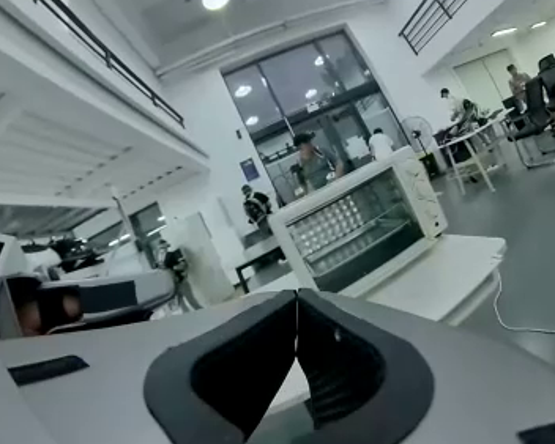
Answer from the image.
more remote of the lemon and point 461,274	Can't see any lemon
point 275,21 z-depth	4.04 meters
